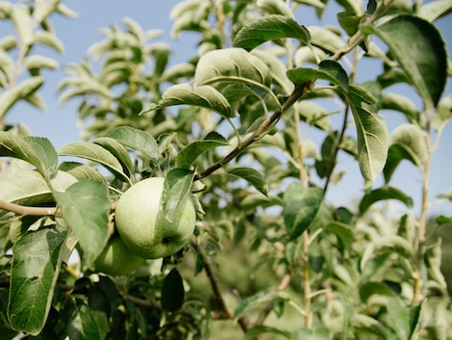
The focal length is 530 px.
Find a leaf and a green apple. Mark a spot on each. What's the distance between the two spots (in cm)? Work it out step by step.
Leaf: at (34, 278), depth ≈ 43.2 cm
Green apple: at (153, 221), depth ≈ 44.9 cm
Offset across the image ≈ 10.8 cm
Depth offset = 44.9 - 43.2 = 1.7 cm
Straight-line distance = sqrt(offset across the image^2 + depth offset^2) = sqrt(10.8^2 + 1.7^2) = 10.9 cm
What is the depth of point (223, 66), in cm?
45.4
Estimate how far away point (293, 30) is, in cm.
44.4
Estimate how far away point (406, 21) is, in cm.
36.6
